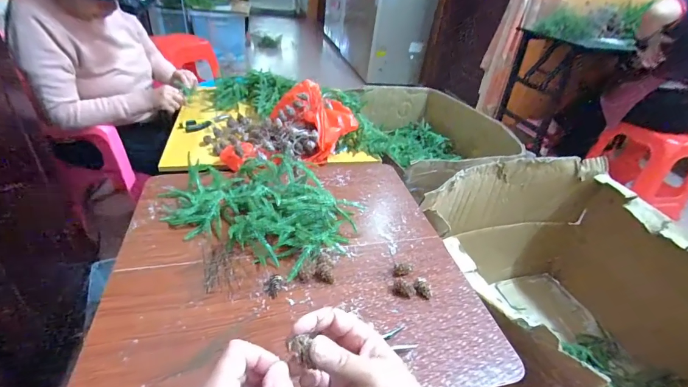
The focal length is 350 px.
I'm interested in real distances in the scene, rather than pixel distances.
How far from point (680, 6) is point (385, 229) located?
1435 mm

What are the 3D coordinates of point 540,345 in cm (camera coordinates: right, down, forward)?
(31.6, 24.4, 55.7)

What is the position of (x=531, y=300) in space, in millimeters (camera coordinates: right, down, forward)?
(674, 386, 1247)

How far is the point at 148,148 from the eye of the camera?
1.246 meters

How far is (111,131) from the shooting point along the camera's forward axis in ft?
3.323

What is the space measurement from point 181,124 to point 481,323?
94.0cm

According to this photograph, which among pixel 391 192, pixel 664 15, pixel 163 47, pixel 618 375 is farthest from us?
pixel 163 47

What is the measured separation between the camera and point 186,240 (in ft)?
2.058

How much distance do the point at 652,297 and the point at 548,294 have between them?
0.920 ft

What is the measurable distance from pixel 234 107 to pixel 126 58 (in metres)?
0.338

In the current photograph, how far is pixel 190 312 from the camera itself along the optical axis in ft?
1.668

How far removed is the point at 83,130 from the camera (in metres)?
0.966

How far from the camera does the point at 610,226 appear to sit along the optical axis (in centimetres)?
110.8

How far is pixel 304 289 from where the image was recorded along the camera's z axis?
0.558m

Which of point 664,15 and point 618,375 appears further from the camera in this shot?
point 664,15

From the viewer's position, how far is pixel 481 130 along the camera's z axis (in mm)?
1532

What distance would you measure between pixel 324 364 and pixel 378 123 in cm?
141.3

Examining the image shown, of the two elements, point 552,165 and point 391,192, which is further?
point 552,165

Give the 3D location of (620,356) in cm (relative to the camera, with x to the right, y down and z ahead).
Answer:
(80.6, 47.7, 101.5)

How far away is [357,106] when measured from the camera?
122.1 cm

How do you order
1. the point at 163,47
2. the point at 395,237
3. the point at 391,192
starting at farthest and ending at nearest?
the point at 163,47, the point at 391,192, the point at 395,237

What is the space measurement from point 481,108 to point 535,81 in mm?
463

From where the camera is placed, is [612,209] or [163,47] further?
[163,47]
